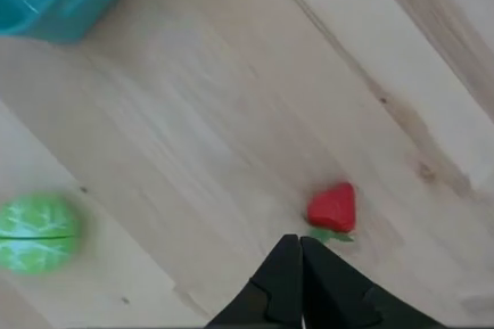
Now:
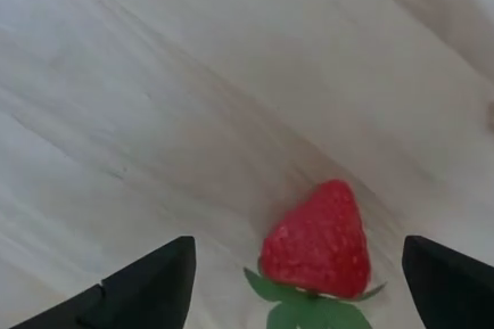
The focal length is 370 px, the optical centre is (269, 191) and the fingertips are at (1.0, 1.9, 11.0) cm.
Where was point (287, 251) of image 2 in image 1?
[321, 210]
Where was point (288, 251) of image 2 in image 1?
[322, 209]
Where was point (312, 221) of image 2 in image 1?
[335, 195]
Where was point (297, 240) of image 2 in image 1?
[326, 205]
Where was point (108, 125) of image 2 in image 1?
[252, 138]
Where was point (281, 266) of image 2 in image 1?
[319, 216]
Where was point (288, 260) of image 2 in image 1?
[322, 213]
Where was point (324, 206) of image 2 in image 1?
[340, 193]
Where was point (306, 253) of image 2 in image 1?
[330, 207]
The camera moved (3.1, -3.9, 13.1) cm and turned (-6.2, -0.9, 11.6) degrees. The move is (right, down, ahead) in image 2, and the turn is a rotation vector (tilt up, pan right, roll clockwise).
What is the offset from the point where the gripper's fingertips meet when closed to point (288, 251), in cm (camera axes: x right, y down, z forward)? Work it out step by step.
In image 1: (322, 209)
Lens distortion: small
With the camera's turn undone = (322, 209) rotated by (6.2, 0.9, -11.6) degrees = (327, 158)
Shift in y = 158 - 251 = -93 px
Pixels from centre = 158 - 191 = -33 px
Depth = (focal length · move down - pixels from centre · move ahead) / shift = (370 · (-3.9) - (-33) · 13.1) / (-93) = (-1443 - (-432.3)) / (-93) = -1010.7 / (-93) = 10.9 cm
Right of the camera = (x - centre x) · depth / focal length = (288 - 269) · 10.9 / 370 = 0.6 cm
Down from the camera = (y - centre y) · depth / focal length = (251 - 191) · 10.9 / 370 = 1.8 cm
From the fingertips = (right, down, depth) - fingertips = (0.6, 1.8, 10.9) - (1.0, 1.9, 11.0) = (-0.4, -0.1, -0.1) cm
Would closing now pinch that exact spot? yes
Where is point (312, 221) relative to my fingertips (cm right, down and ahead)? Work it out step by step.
In image 1: (335, 195)
Lens distortion: small
With the camera's turn undone = (335, 195) rotated by (6.2, 0.9, -11.6) degrees = (337, 141)
Shift in y = 141 - 221 = -80 px
Pixels from centre = 141 - 191 = -50 px
Depth = (focal length · move down - pixels from centre · move ahead) / shift = (370 · (-3.9) - (-50) · 13.1) / (-80) = (-1443 - (-655)) / (-80) = -788 / (-80) = 9.8 cm
Right of the camera = (x - centre x) · depth / focal length = (312 - 269) · 9.8 / 370 = 1.1 cm
Down from the camera = (y - centre y) · depth / focal length = (221 - 191) · 9.8 / 370 = 0.8 cm
From the fingertips = (right, down, depth) - fingertips = (1.1, 0.8, 9.8) - (1.0, 1.9, 11.0) = (0.1, -1.1, -1.2) cm
Would closing now pinch that exact spot? maybe
